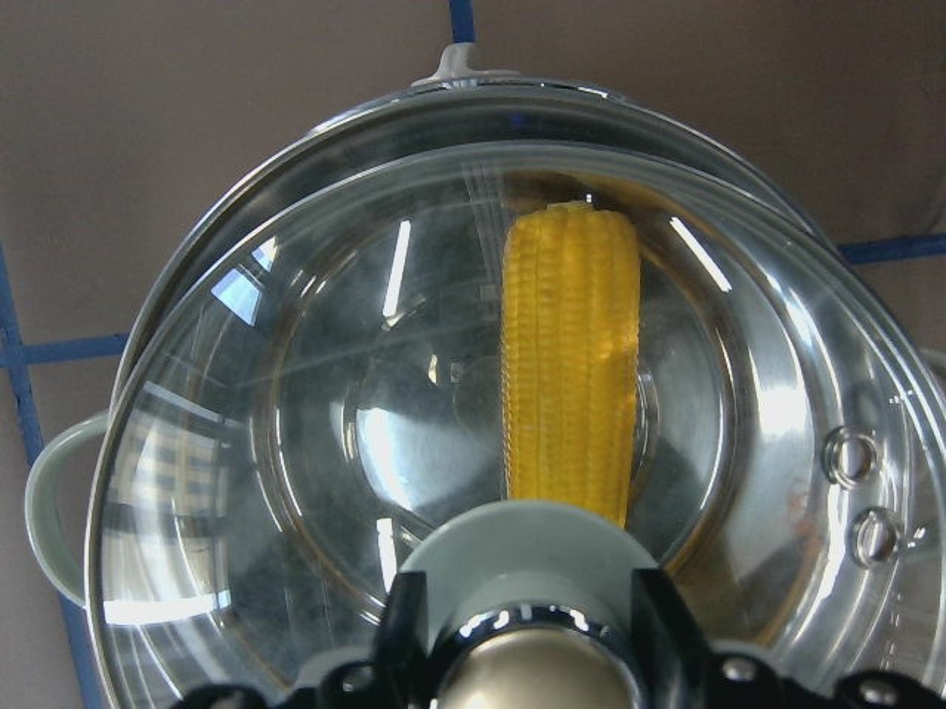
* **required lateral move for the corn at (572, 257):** right
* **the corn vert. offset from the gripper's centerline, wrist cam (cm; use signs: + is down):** -8.5
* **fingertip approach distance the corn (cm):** 7.7
